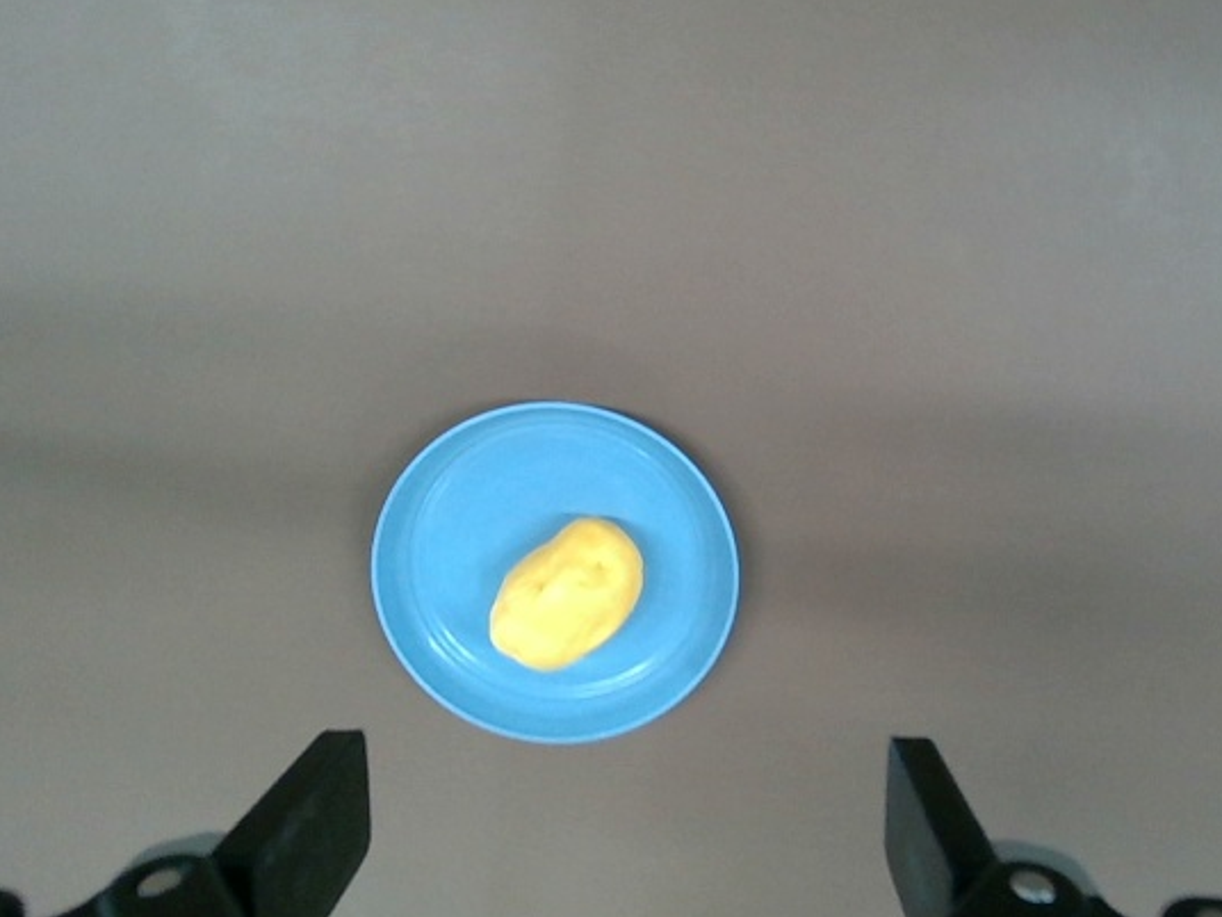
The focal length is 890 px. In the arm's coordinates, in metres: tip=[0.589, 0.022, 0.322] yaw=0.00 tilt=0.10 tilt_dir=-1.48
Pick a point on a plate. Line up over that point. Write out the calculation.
Plate: pixel (429, 566)
Spot straight below the gripper: (662, 414)
Gap right in the image ≈ -0.132 m
Gap up in the image ≈ -0.084 m
Image right, in the arm's axes = (cos(yaw), sin(yaw)) = (cos(0.00), sin(0.00)) = (1.000, 0.000)
Image up, in the arm's axes = (-sin(yaw), cos(yaw)) = (0.000, 1.000)
Move = gap right · image right + gap up · image up = -0.132 · (1.000, 0.000) + (-0.084) · (0.000, 1.000) = (-0.132, -0.084) m
New position = tip + move = (0.589, 0.022) + (-0.132, -0.084) = (0.457, -0.062) m
Distance to move = √((-0.132)² + (-0.084)²) = 0.156 m
Already lined up (within 0.02 m)? 0.156 ≥ 0.02, so no
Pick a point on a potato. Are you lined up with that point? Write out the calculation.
Potato: pixel (564, 589)
Spot straight below the gripper: (662, 414)
Gap right in the image ≈ -0.052 m
Gap up in the image ≈ -0.083 m
Image right, in the arm's axes = (cos(yaw), sin(yaw)) = (cos(0.00), sin(0.00)) = (1.000, 0.000)
Image up, in the arm's axes = (-sin(yaw), cos(yaw)) = (0.000, 1.000)
Move = gap right · image right + gap up · image up = -0.052 · (1.000, 0.000) + (-0.083) · (0.000, 1.000) = (-0.052, -0.083) m
New position = tip + move = (0.589, 0.022) + (-0.052, -0.083) = (0.537, -0.061) m
Distance to move = √((-0.052)² + (-0.083)²) = 0.098 m
Lined up (within 0.02 m)? 0.098 ≥ 0.02, so no
